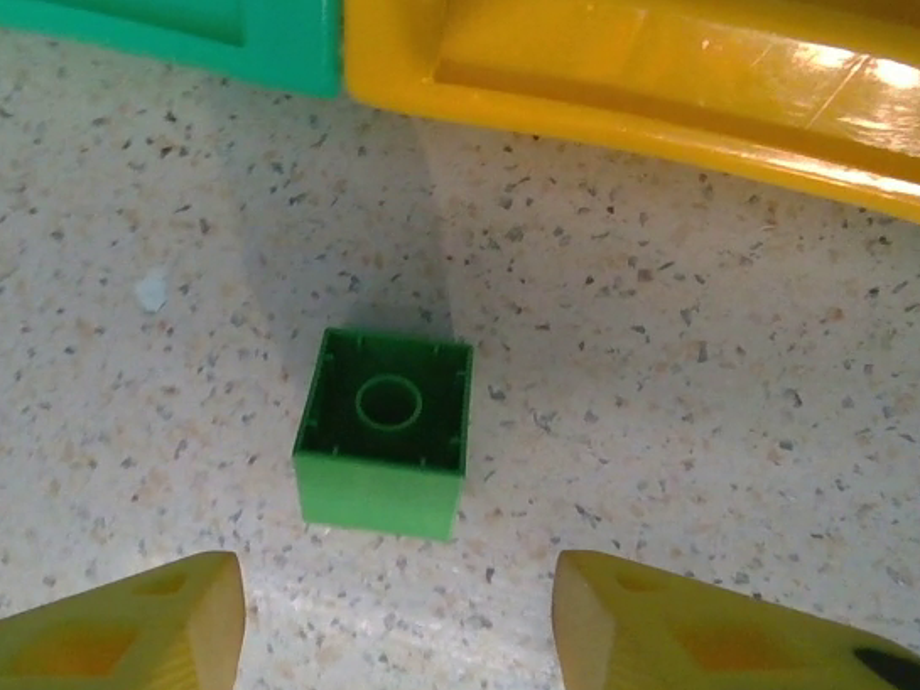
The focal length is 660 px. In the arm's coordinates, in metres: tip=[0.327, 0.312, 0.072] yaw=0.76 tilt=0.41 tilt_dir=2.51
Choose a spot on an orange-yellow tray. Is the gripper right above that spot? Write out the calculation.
Orange-yellow tray: at (758, 54)
Going straight down, the gripper lands at: (409, 513)
Offset right in the image ≈ 0.053 m
Offset up in the image ≈ 0.075 m
Image right, in the arm's axes = (cos(yaw), sin(yaw)) = (cos(0.76), sin(0.76)) = (0.725, 0.689)
Image up, in the arm's axes = (-sin(yaw), cos(yaw)) = (-0.689, 0.725)
Move = offset right * image right + offset up * image up = 0.053 * (0.725, 0.689) + 0.075 * (-0.689, 0.725) = (-0.013, 0.091) m
Goal = tip + move = (0.327, 0.312) + (-0.013, 0.091) = (0.314, 0.403) m
Distance to move = sqrt((-0.013)^2 + 0.091^2) = 0.092 m
Lined up (within 0.02 m)? 0.092 >= 0.02, so no
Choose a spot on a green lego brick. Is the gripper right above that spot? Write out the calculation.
Green lego brick: at (382, 434)
Going straight down, the gripper lands at: (409, 513)
Offset right in the image ≈ -0.005 m
Offset up in the image ≈ 0.014 m
Image right, in the arm's axes = (cos(yaw), sin(yaw)) = (cos(0.76), sin(0.76)) = (0.725, 0.689)
Image up, in the arm's axes = (-sin(yaw), cos(yaw)) = (-0.689, 0.725)
Move = offset right * image right + offset up * image up = -0.005 * (0.725, 0.689) + 0.014 * (-0.689, 0.725) = (-0.013, 0.007) m
Goal = tip + move = (0.327, 0.312) + (-0.013, 0.007) = (0.314, 0.319) m
Distance to move = sqrt((-0.013)^2 + 0.007^2) = 0.015 m
Lined up (within 0.02 m)? 0.015 < 0.02, so yes
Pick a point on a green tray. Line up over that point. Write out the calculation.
Green tray: at (240, 4)
Going straight down, the gripper lands at: (409, 513)
Offset right in the image ≈ -0.025 m
Offset up in the image ≈ 0.088 m
Image right, in the arm's axes = (cos(yaw), sin(yaw)) = (cos(0.76), sin(0.76)) = (0.725, 0.689)
Image up, in the arm's axes = (-sin(yaw), cos(yaw)) = (-0.689, 0.725)
Move = offset right * image right + offset up * image up = -0.025 * (0.725, 0.689) + 0.088 * (-0.689, 0.725) = (-0.079, 0.047) m
Goal = tip + move = (0.327, 0.312) + (-0.079, 0.047) = (0.248, 0.359) m
Distance to move = sqrt((-0.079)^2 + 0.047^2) = 0.092 m
Lined up before moving (within 0.02 m)? 0.092 >= 0.02, so no
